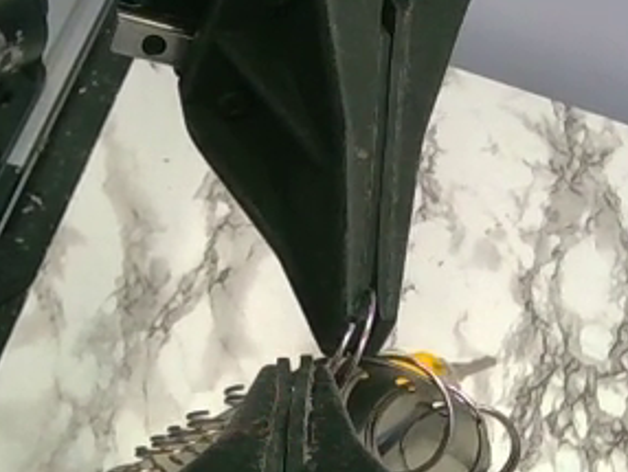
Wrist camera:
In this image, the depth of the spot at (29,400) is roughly forty-four centimetres.
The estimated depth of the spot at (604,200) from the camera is sixty-seven centimetres.
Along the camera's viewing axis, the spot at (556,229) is sixty-three centimetres out.
